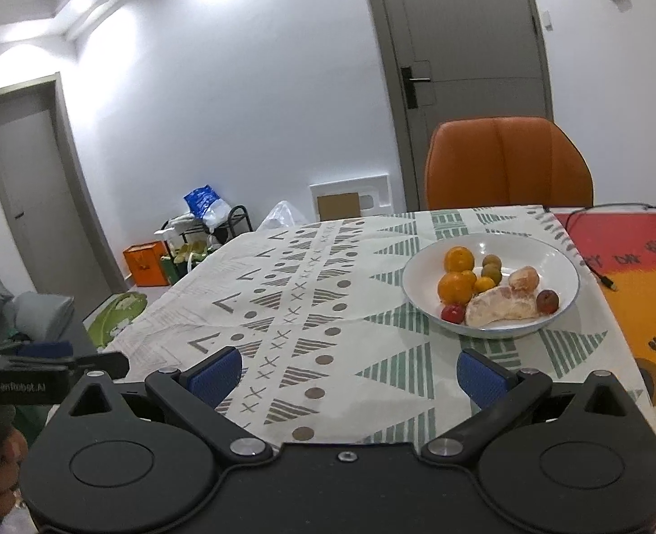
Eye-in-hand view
Camera distance of the surface at (249, 5)?
[A] 0.75 m
[B] 1.06 m
[C] 1.49 m
[D] 0.54 m
[C] 1.49 m
How far is the surface at (287, 243) from me, looking through this camera?
[A] 0.66 m
[B] 0.35 m
[A] 0.66 m
closer one? the surface at (514, 450) / the surface at (352, 133)
[A] the surface at (352, 133)
[B] the surface at (514, 450)
[B] the surface at (514, 450)
Distance of the surface at (514, 450) relative to the surface at (249, 5)?
[A] 1.05 m
[B] 2.17 m
[C] 1.51 m
[D] 3.13 m
[B] 2.17 m
